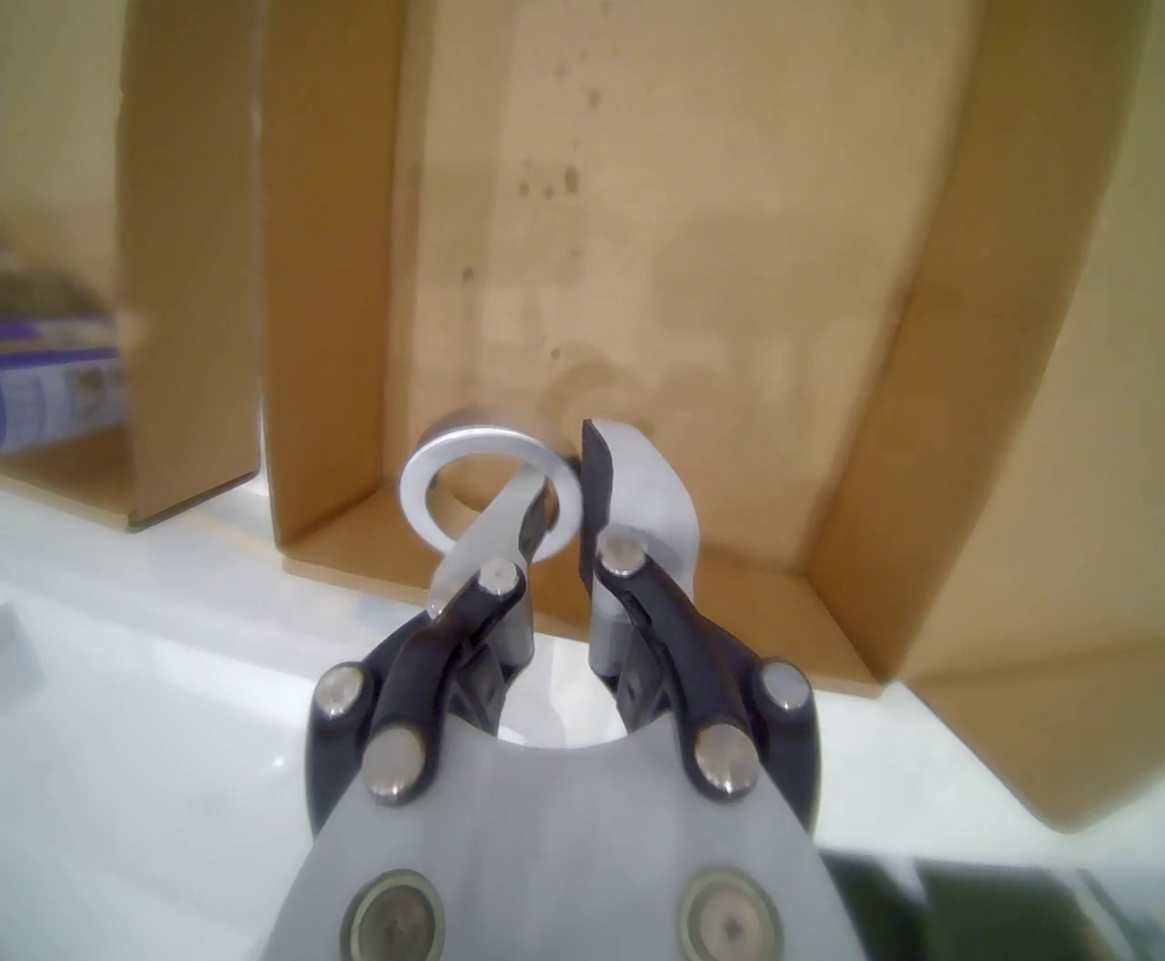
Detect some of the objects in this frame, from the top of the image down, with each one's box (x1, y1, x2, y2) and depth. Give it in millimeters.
1. open cardboard box: [261, 0, 1165, 825]; 157 mm
2. open cardboard box: [0, 0, 259, 527]; 116 mm

